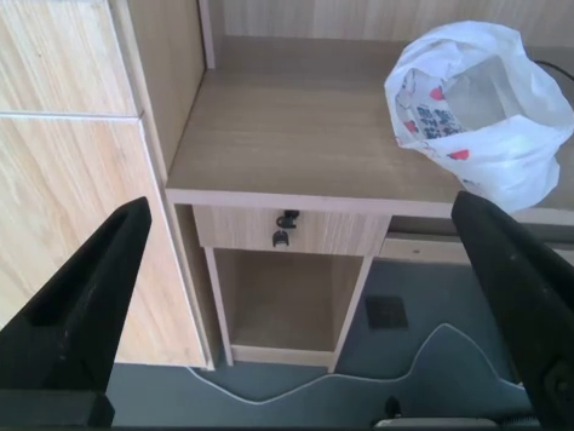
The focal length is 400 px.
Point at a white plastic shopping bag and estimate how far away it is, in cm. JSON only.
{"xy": [482, 113], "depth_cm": 62.3}
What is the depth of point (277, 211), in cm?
54.0
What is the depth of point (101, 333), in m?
0.094
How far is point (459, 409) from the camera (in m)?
0.943
